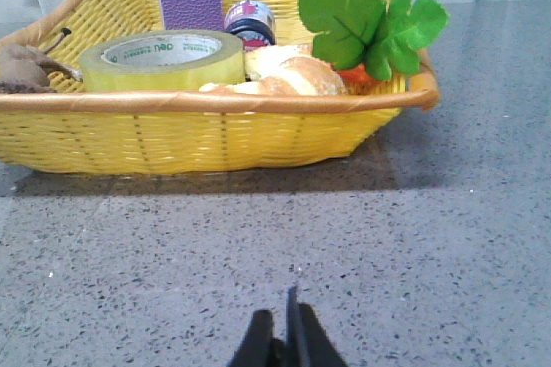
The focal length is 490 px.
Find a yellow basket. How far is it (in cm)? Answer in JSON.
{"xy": [68, 131], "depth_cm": 26.9}
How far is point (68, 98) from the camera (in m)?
0.25
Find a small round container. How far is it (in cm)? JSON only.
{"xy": [250, 19], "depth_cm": 41.9}
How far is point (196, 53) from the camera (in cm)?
37.8
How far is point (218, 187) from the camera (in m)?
0.30
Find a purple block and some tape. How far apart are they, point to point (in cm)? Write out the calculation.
Purple block: pixel (192, 6), depth ~ 50.0 cm
Tape: pixel (170, 51), depth ~ 38.2 cm
Gap across the image ~ 8.3 cm
Depth gap = 50.0 - 38.2 = 11.8 cm
Total distance = sqrt(gap across the image**2 + depth gap**2) = sqrt(8.3**2 + 11.8**2) = 14.4 cm
